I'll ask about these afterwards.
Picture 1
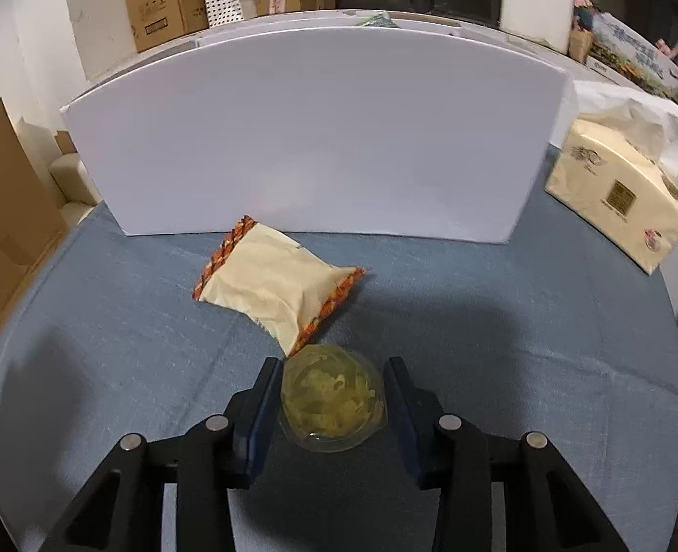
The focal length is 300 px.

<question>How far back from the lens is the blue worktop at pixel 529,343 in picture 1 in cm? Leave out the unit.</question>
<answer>13.3</answer>
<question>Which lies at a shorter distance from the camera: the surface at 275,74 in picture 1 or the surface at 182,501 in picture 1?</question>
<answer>surface at 182,501 in picture 1</answer>
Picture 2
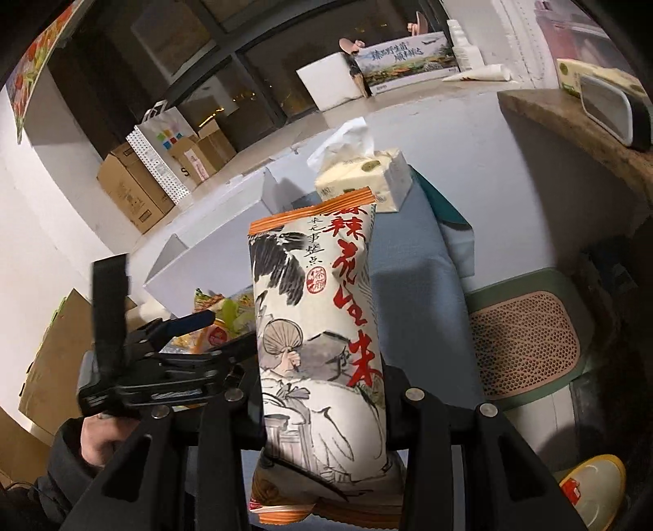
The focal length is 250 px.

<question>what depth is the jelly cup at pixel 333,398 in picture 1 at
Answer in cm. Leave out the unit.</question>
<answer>10.6</answer>
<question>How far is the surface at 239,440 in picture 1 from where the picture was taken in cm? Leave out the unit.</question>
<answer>6.8</answer>
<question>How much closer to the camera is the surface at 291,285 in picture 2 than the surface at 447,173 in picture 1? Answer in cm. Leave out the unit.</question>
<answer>4.9</answer>
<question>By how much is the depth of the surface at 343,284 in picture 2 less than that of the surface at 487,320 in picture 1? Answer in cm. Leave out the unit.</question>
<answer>5.3</answer>
